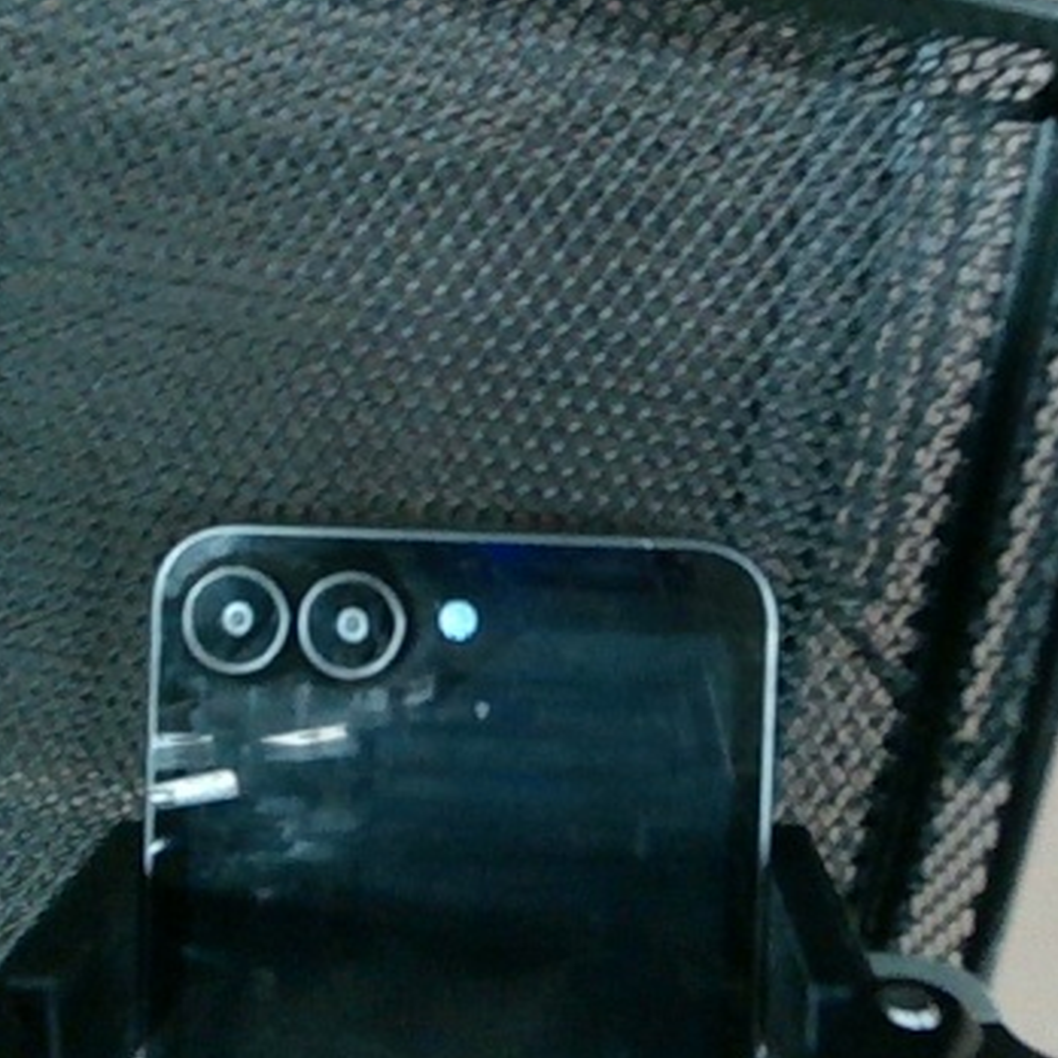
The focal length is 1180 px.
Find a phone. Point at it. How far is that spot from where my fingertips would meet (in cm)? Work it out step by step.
Where the fingertips would meet: at (471, 870), depth ≈ 16.4 cm
Phone: at (463, 770), depth ≈ 14.0 cm
Forward = object depth - fingertip depth = 14.0 - 16.4 = -2.4 cm
Right of the fingertips ≈ 0.1 cm
Down from the fingertips ≈ -2.1 cm
Straight-line distance = √(forward² + right² + down²) = √((-2.4)² + 0.1² + (-2.1)²) = 3.2 cm
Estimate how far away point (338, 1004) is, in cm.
14.3
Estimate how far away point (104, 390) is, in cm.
26.4
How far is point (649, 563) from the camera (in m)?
0.140
